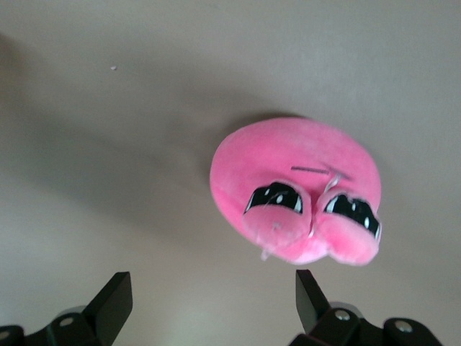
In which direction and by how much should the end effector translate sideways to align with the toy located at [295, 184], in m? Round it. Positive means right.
0.07
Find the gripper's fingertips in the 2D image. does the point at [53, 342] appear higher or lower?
lower
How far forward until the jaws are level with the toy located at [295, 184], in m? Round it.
0.08
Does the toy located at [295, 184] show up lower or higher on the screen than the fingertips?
higher
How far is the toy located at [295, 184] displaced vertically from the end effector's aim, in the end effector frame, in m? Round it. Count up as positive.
0.04
